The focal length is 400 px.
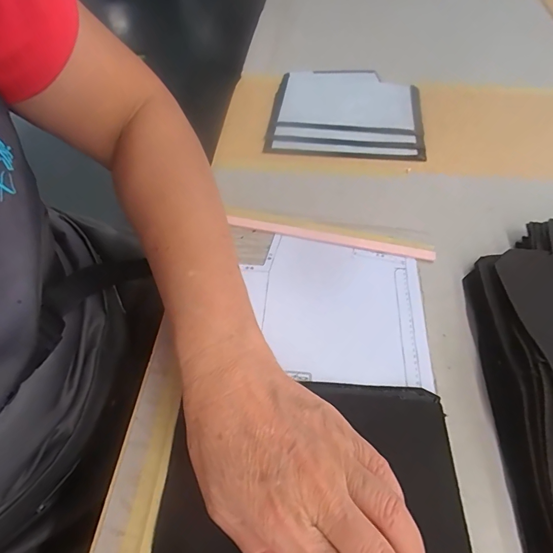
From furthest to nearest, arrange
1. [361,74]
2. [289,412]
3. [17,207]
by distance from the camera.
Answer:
1. [361,74]
2. [17,207]
3. [289,412]

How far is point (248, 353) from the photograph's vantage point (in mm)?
228

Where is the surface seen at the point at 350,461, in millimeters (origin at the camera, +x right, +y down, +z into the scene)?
(39, 97, 208)

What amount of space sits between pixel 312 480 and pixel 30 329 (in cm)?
19.0

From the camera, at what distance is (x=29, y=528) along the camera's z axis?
0.308m

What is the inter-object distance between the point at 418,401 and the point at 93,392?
0.841 ft

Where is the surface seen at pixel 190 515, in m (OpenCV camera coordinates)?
(-0.050, 0.138, 0.229)

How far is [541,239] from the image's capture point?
0.324 meters

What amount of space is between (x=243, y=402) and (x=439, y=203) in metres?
0.288

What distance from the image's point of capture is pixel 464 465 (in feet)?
0.789

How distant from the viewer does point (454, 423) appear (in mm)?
256

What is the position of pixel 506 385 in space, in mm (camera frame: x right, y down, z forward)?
(149, 71, 257)

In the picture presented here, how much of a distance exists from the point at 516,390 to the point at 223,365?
18.4 centimetres

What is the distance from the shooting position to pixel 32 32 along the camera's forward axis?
22.3 cm

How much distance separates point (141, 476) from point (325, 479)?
0.118m

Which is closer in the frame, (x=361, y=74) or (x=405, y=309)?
(x=405, y=309)

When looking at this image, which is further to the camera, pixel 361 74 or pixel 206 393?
pixel 361 74

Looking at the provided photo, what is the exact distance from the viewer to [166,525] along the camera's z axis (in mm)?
226

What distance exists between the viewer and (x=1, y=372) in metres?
0.235

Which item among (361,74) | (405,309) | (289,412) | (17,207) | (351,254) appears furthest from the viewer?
(361,74)

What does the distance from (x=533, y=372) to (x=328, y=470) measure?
14.6cm

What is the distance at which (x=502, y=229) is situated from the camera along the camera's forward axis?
355mm

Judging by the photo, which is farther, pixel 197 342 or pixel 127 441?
pixel 127 441
